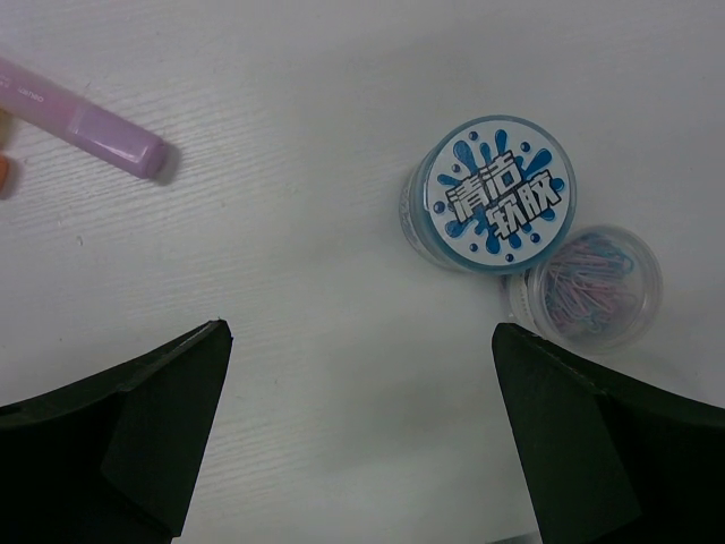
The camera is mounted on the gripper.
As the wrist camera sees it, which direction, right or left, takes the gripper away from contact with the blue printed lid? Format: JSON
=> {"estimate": "left"}
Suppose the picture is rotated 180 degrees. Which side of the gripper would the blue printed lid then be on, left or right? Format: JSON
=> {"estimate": "left"}
